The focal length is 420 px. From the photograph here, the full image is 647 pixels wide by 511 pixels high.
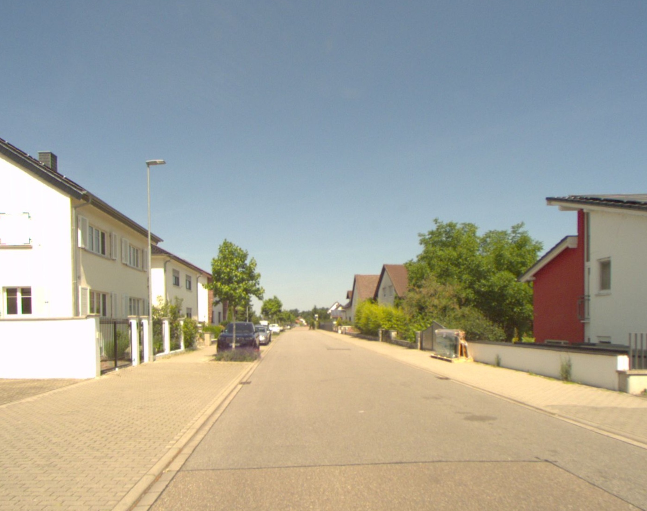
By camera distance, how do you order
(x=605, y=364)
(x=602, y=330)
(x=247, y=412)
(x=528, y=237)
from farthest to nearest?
(x=528, y=237)
(x=602, y=330)
(x=605, y=364)
(x=247, y=412)

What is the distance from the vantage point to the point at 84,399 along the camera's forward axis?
875cm

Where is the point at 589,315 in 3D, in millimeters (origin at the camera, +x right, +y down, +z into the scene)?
(10156, 2424, 17090)

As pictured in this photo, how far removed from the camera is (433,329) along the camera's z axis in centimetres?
2112

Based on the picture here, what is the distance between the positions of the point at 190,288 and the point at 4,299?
21.3 m

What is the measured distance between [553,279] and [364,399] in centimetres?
1394

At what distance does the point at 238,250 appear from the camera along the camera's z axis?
19.2m

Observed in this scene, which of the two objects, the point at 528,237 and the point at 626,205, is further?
the point at 528,237

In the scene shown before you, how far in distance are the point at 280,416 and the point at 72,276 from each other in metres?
12.8

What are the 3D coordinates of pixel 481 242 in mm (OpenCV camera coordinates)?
(12710, -793, 36579)

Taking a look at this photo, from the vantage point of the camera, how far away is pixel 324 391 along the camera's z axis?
9869 mm

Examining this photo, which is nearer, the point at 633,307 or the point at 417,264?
the point at 633,307

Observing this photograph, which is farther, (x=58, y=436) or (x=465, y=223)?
(x=465, y=223)

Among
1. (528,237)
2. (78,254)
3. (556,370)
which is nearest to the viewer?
(556,370)

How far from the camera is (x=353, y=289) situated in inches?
2978

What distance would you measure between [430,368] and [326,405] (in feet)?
24.9

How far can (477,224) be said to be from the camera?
1574 inches

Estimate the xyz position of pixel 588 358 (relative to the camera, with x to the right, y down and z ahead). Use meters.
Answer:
(6.27, 2.50, 10.38)

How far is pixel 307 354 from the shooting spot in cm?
2085

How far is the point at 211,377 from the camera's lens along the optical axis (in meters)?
12.9

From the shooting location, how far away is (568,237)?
17858mm

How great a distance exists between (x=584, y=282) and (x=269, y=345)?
1935cm

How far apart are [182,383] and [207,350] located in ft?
44.7
